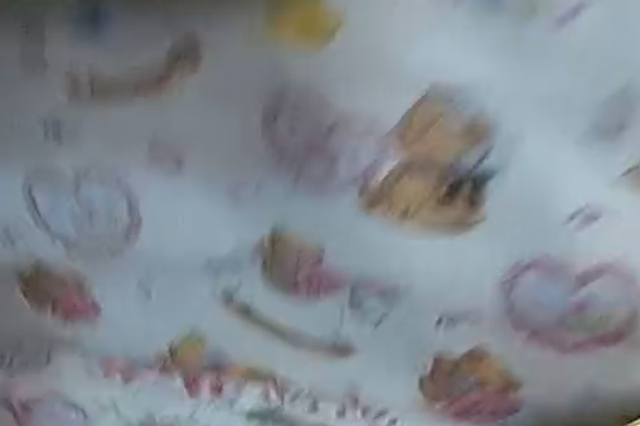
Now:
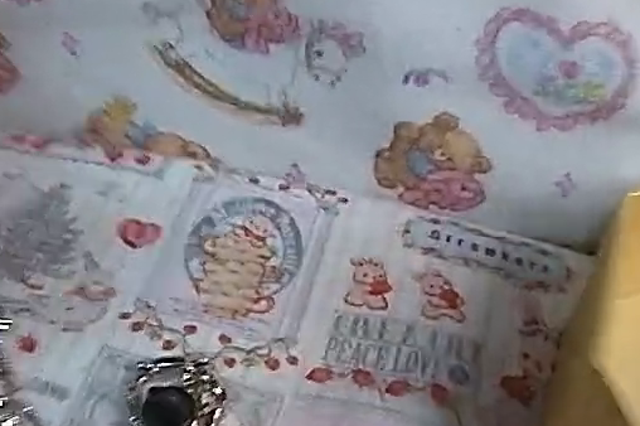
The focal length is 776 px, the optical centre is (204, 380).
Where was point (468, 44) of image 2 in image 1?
[491, 290]
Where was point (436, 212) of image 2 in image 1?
[475, 423]
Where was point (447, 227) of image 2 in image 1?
out of view
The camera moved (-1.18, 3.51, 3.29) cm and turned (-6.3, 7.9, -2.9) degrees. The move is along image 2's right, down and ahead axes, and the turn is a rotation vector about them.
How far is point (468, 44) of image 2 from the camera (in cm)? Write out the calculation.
In image 1: (491, 290)
Lens distortion: too large to triangulate
Depth by eye ≈ 15.4 cm
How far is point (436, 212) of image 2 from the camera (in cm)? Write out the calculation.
In image 1: (475, 423)
Lens distortion: too large to triangulate
Depth by eye ≈ 19.7 cm
